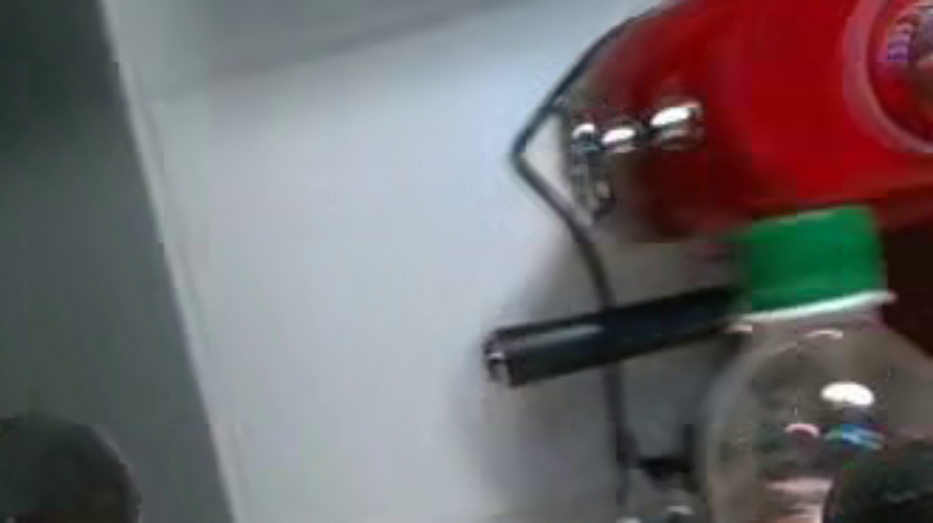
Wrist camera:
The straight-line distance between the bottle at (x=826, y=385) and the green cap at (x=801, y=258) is 2.9 centimeters.
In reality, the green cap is 2.1 centimeters wide.
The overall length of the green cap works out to 2.9 centimeters.
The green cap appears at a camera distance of 25.4 centimeters.
